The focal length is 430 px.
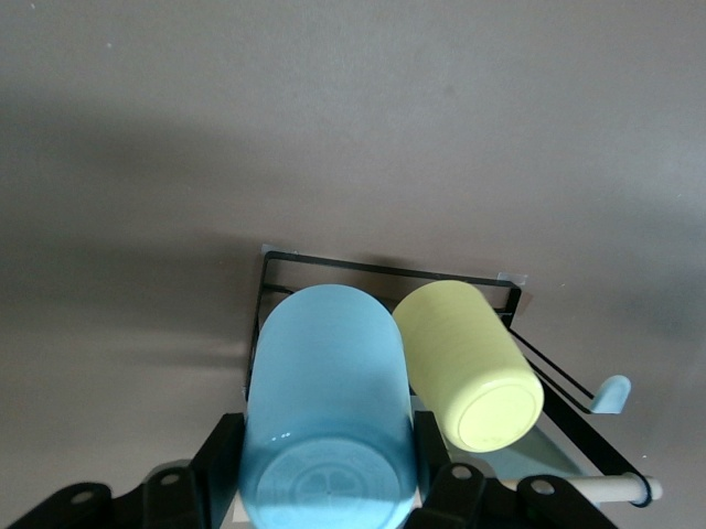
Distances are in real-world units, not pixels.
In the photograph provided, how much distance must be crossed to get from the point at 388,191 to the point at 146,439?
29.1cm

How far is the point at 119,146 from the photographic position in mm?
278

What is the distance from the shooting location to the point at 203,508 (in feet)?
0.39

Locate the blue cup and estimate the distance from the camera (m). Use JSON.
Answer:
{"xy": [328, 408], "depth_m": 0.129}

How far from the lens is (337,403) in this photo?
0.429 feet

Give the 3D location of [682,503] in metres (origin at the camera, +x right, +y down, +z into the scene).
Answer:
(0.475, 0.341, 0.620)

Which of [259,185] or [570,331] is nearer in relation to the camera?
[259,185]

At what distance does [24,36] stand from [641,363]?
622 mm

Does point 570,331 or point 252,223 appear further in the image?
point 570,331

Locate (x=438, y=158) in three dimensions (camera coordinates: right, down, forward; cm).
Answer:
(6.5, -8.8, 33.7)

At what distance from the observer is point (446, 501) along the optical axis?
0.325ft

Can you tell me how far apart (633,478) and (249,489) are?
0.825 feet

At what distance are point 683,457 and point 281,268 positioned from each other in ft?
2.02

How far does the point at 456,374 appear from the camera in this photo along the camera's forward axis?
0.23 meters

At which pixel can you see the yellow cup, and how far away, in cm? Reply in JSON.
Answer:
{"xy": [470, 364], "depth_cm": 23.0}

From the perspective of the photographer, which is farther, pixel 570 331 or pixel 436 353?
pixel 570 331

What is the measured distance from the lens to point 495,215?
1.208 feet

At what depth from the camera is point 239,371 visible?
36.1 cm

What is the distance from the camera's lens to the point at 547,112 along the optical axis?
1.136 ft
